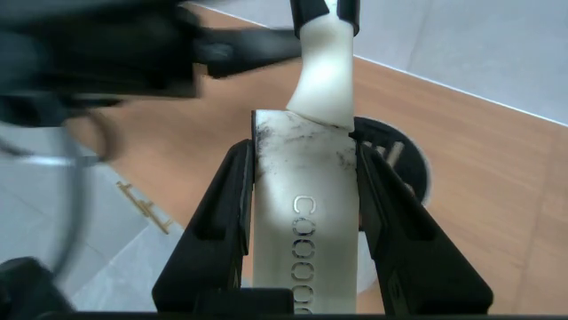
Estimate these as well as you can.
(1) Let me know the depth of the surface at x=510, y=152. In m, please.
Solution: It's roughly 0.575 m from the lens.
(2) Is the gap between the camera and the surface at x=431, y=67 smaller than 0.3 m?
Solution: No.
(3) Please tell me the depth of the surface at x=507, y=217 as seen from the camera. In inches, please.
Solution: 19.1 in from the camera.
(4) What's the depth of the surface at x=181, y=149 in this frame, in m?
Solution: 0.613 m from the camera.
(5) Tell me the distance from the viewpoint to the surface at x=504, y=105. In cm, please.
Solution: The depth is 62.6 cm.
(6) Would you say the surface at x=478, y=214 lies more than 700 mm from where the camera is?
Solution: No.
